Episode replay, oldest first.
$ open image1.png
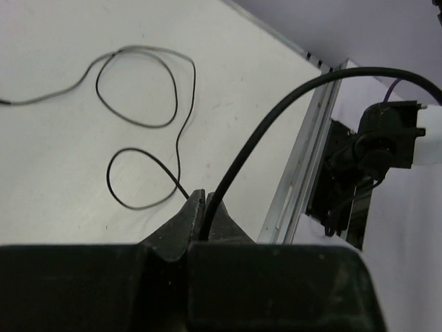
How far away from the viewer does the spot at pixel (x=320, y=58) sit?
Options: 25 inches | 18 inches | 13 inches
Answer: 25 inches
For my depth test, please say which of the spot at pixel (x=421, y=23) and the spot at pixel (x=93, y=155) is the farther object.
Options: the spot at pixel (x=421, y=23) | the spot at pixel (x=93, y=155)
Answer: the spot at pixel (x=421, y=23)
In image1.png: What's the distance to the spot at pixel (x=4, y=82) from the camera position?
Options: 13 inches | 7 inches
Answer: 13 inches
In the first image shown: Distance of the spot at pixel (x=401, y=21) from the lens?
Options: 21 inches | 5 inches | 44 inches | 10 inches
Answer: 21 inches
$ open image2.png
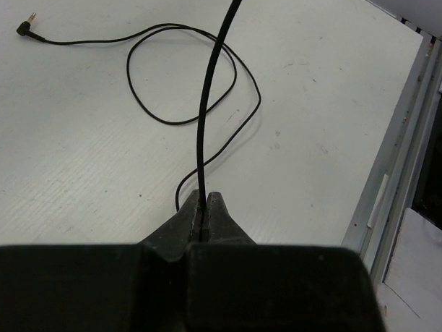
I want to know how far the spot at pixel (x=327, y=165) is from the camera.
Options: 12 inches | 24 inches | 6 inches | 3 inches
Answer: 12 inches
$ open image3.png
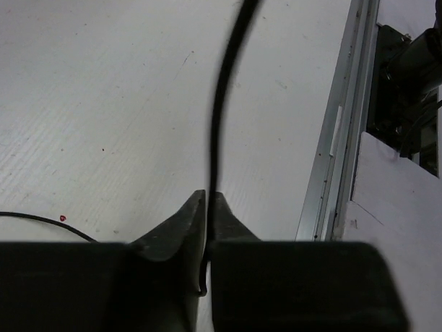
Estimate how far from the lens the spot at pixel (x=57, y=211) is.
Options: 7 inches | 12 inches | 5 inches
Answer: 7 inches
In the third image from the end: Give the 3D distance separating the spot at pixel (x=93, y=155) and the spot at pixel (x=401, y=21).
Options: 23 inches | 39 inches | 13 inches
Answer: 23 inches
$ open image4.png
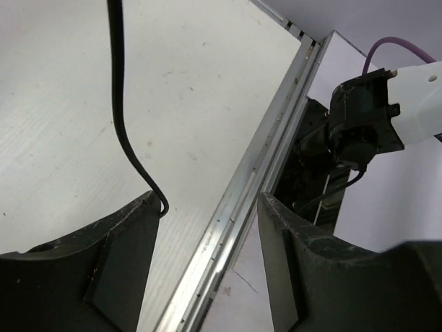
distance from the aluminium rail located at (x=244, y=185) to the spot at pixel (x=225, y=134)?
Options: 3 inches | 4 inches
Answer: 3 inches
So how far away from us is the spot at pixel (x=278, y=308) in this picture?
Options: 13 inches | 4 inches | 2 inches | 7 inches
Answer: 4 inches
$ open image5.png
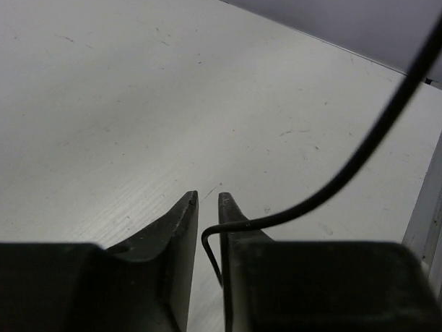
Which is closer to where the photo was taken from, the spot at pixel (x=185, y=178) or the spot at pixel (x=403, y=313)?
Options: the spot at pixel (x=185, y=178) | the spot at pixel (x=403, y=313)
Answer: the spot at pixel (x=403, y=313)
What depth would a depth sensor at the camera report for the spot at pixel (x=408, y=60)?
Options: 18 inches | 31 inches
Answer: 18 inches
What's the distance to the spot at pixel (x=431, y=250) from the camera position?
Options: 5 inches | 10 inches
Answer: 10 inches
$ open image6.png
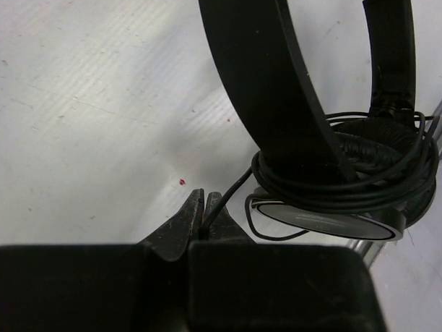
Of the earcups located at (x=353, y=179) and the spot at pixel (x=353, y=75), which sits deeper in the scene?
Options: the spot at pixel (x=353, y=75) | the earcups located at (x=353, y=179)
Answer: the spot at pixel (x=353, y=75)
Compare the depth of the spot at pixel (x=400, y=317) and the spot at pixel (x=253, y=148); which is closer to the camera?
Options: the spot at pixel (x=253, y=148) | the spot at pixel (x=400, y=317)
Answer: the spot at pixel (x=253, y=148)
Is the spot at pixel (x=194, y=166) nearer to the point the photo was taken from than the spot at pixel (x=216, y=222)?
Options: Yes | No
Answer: No
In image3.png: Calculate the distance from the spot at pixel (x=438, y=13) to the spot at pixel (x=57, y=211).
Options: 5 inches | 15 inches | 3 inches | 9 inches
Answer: 15 inches
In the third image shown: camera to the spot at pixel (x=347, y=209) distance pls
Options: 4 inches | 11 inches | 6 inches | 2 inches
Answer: 11 inches
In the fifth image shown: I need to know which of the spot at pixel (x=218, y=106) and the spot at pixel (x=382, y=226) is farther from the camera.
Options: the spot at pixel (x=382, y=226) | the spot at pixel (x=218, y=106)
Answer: the spot at pixel (x=218, y=106)
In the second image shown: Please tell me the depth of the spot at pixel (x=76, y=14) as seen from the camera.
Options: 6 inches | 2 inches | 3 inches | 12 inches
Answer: 12 inches
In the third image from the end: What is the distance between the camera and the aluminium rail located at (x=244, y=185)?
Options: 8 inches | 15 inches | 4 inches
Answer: 15 inches
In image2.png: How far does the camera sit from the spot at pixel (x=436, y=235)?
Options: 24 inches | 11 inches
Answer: 11 inches
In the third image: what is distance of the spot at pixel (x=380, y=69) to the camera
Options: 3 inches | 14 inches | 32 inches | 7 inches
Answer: 14 inches
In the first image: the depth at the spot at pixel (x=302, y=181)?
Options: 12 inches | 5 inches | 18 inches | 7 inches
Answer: 18 inches
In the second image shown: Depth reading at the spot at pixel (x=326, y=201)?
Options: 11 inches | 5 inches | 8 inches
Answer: 11 inches
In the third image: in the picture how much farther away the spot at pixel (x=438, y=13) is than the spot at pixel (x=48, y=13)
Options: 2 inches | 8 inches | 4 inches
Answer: 2 inches
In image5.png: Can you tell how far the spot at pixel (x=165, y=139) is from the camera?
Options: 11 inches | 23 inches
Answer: 11 inches
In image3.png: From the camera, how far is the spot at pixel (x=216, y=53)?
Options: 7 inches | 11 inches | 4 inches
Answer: 11 inches
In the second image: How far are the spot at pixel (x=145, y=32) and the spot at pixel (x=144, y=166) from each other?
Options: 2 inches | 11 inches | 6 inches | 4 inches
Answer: 6 inches
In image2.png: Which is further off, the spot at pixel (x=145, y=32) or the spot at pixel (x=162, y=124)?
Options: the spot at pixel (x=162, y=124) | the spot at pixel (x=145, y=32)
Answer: the spot at pixel (x=145, y=32)
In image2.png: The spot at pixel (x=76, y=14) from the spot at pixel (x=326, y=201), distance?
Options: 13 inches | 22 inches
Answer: 13 inches
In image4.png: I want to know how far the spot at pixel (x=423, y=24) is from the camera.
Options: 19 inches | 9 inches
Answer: 19 inches
